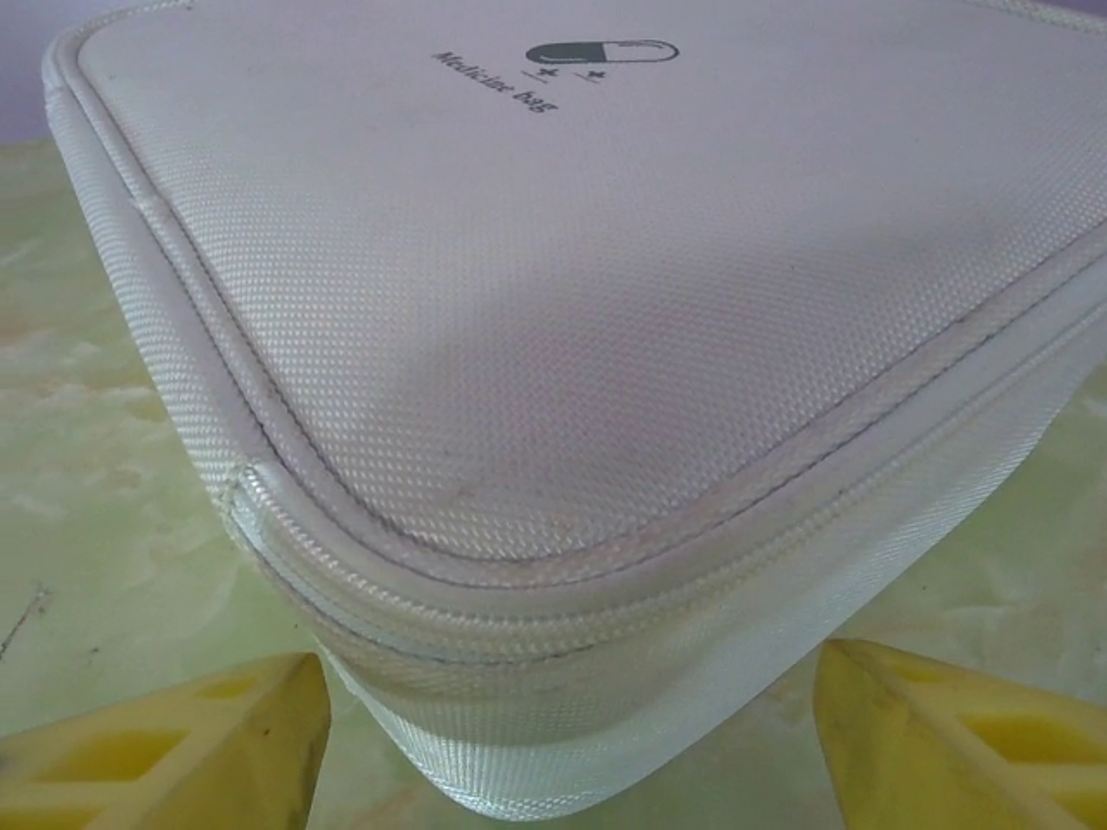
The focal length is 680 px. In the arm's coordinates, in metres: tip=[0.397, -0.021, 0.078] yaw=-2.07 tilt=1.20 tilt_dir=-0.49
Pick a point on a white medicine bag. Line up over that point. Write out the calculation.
White medicine bag: at (571, 346)
Where the gripper would land: (570, 680)
Gap right in the picture ≈ 0.002 m
Gap up in the picture ≈ 0.039 m
Picture right, in the arm's axes = (cos(yaw), sin(yaw)) = (cos(-2.07), sin(-2.07)) = (-0.479, -0.878)
Picture up, in the arm's axes = (-sin(yaw), cos(yaw)) = (0.878, -0.479)
Move = gap right × picture right + gap up × picture up = 0.002 × (-0.479, -0.878) + 0.039 × (0.878, -0.479) = (0.033, -0.020) m
New position = tip + move = (0.397, -0.021) + (0.033, -0.020) = (0.430, -0.041) m
Distance to move = √(0.033² + (-0.020)²) = 0.039 m
Lined up before moving (within 0.02 m)? 0.039 ≥ 0.02, so no
